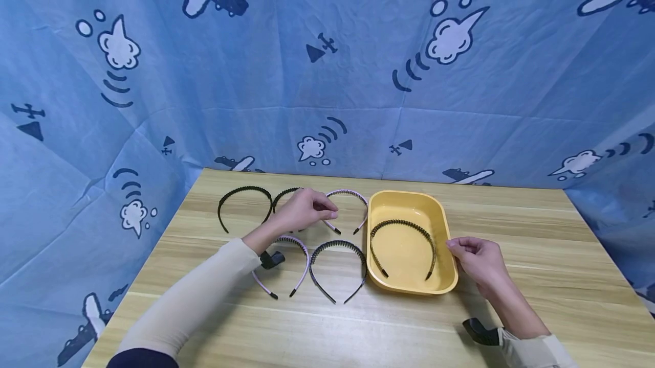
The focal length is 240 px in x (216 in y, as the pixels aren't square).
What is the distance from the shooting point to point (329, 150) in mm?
634

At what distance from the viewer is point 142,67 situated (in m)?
0.499

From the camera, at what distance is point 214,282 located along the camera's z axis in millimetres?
357

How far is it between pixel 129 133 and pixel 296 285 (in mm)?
497

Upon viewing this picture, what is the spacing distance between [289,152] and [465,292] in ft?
1.721

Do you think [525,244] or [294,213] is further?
[525,244]

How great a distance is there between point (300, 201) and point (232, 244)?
0.140 metres

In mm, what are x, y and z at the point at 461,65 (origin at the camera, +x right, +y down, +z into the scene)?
(260, -238, 444)

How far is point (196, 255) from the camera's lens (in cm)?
54.9

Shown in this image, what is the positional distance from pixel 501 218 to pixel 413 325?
14.26 inches

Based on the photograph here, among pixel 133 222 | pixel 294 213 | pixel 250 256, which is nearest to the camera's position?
pixel 250 256

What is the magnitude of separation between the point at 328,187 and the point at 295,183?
9.7 centimetres

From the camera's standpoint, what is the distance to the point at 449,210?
24.17 inches

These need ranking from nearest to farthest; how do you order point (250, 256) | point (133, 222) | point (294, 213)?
point (250, 256) < point (294, 213) < point (133, 222)

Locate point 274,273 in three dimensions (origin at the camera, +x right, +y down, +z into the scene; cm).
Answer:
(-9.1, 21.2, 51.9)

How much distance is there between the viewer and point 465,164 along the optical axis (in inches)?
24.24

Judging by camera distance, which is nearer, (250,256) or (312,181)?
(250,256)

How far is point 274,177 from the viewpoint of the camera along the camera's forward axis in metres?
0.712

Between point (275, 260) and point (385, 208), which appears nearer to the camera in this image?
point (275, 260)

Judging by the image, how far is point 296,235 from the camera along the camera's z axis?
58.4 centimetres

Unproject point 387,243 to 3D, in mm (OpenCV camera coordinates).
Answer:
(157, 148, 551)

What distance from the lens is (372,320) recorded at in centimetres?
45.8

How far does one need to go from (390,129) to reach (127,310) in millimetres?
683
